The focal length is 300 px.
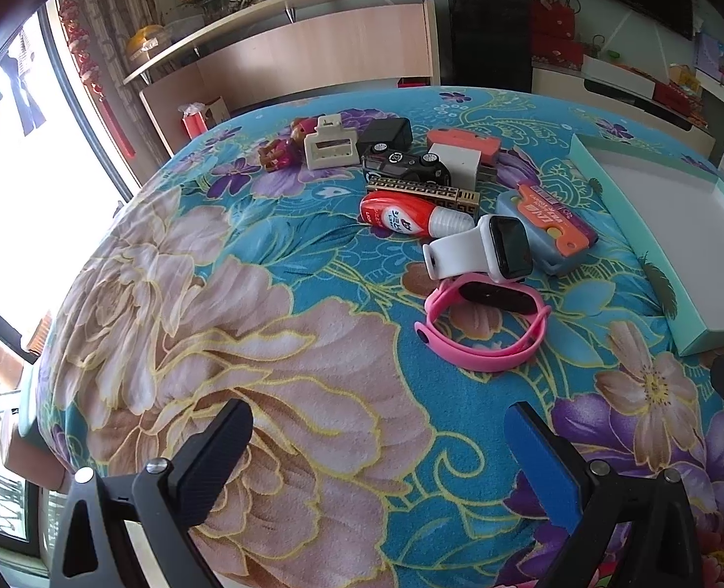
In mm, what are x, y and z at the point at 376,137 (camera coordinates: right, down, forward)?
(12, -143, 250)

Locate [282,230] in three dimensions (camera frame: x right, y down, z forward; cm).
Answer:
(-6.1, -4.8, 22.1)

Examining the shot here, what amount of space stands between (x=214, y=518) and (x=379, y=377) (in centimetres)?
11.6

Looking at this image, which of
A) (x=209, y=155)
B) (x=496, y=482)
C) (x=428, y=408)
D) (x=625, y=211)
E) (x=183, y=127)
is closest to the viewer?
(x=496, y=482)

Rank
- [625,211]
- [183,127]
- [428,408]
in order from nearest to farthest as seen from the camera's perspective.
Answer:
[428,408], [625,211], [183,127]

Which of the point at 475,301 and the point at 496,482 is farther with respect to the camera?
the point at 475,301

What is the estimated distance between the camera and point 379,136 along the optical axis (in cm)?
25.1

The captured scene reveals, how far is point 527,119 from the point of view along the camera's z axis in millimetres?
295

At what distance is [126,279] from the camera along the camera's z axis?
234 mm

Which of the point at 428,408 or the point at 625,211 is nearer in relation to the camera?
the point at 428,408

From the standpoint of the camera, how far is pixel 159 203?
29.3 centimetres

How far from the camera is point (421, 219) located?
172 millimetres

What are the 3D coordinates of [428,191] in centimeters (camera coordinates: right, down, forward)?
(4.4, -7.0, 19.5)

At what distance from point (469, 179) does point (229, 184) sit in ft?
0.796

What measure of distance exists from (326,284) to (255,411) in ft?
0.275

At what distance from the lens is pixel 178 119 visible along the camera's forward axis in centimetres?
110.0

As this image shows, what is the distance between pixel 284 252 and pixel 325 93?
1.670 metres

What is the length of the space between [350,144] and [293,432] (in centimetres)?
24.8

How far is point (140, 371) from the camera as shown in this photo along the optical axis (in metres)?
0.173

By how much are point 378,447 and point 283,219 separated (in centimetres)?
18.2

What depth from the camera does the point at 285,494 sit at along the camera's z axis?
113 mm

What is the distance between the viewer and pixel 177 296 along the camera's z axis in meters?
0.204

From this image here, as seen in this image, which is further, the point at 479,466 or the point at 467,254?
the point at 467,254
